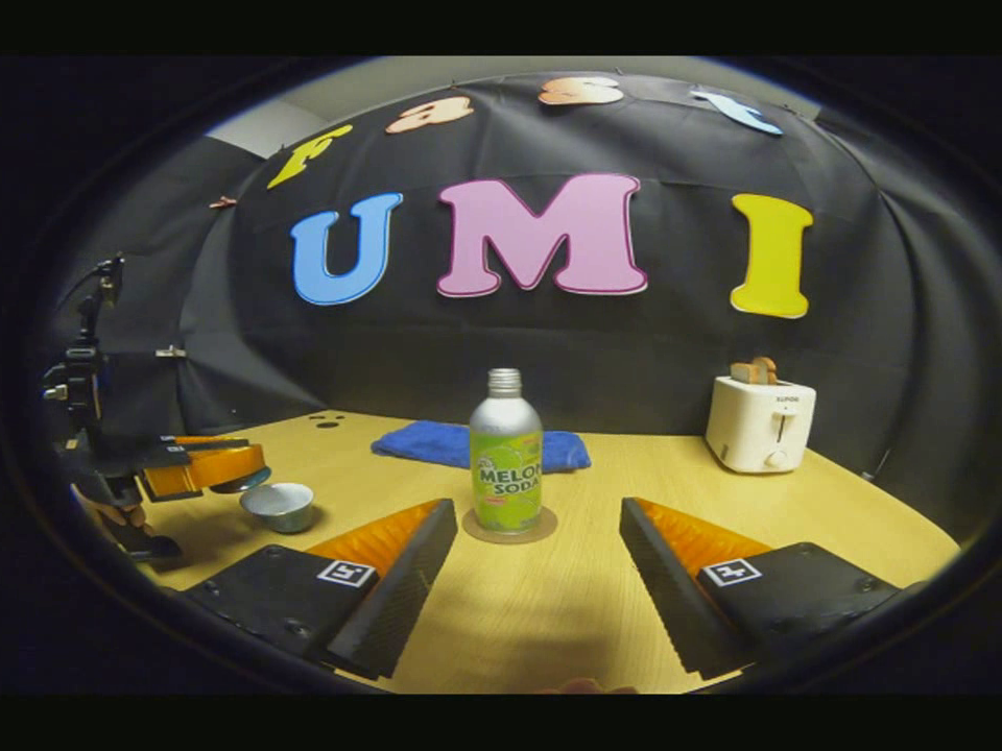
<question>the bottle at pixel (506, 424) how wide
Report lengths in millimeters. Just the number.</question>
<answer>63</answer>
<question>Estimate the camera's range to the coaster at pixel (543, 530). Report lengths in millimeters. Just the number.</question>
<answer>323</answer>
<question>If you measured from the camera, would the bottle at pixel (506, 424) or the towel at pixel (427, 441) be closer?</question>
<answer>bottle</answer>
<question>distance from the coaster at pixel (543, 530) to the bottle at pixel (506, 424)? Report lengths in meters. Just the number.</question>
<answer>0.150</answer>
